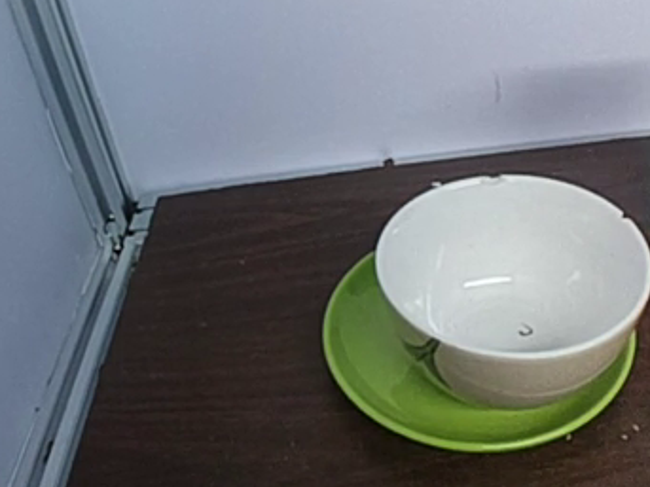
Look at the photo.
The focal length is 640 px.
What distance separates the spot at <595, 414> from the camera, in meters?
Roughly 0.245 metres.

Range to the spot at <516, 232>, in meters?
Roughly 0.304 metres.

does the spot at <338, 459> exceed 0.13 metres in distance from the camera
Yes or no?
Yes.

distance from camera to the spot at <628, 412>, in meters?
Roughly 0.263 metres.

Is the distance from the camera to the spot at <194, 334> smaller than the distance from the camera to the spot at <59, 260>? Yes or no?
Yes.

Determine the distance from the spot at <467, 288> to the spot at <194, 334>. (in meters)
Roughly 0.149 metres.

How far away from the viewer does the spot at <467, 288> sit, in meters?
Roughly 0.308 metres.

